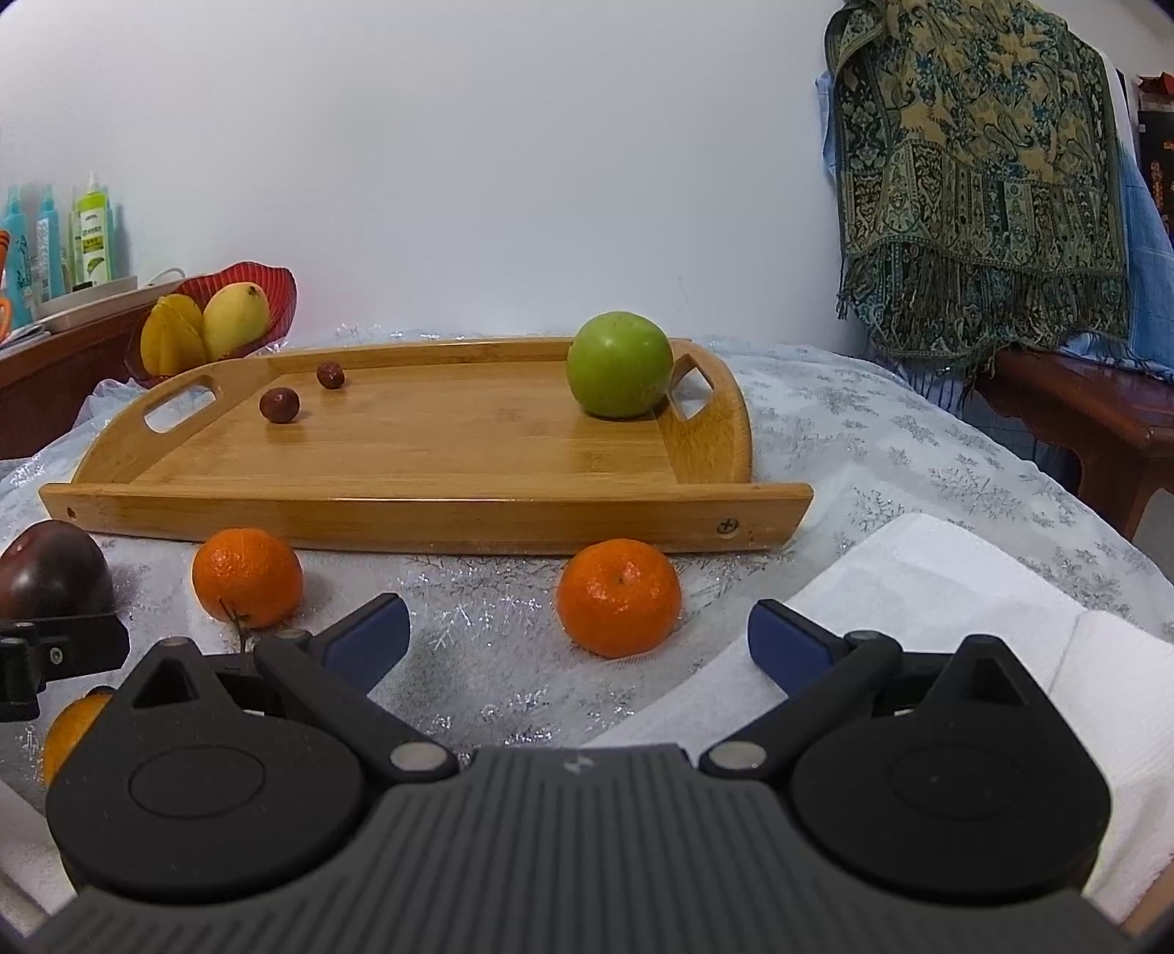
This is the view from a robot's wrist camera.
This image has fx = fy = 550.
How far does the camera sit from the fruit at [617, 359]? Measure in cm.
27.8 cm
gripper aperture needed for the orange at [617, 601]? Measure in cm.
3.7 cm
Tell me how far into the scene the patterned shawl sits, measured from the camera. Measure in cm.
49.4 cm
